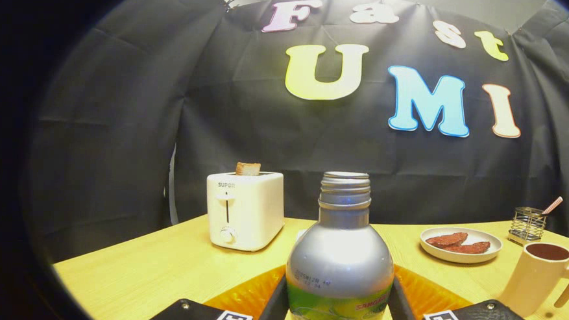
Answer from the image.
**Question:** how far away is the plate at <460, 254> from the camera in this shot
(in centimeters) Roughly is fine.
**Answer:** 22 centimeters or so.

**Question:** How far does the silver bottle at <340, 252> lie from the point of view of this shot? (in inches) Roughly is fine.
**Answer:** Around 4 inches.

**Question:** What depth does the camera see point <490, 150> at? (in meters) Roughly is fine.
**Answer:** Close to 0.50 meters.

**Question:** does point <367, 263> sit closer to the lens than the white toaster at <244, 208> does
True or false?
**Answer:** true

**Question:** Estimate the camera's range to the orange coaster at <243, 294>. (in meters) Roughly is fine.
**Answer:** I'd say 0.10 meters.

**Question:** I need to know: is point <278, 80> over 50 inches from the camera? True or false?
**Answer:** false

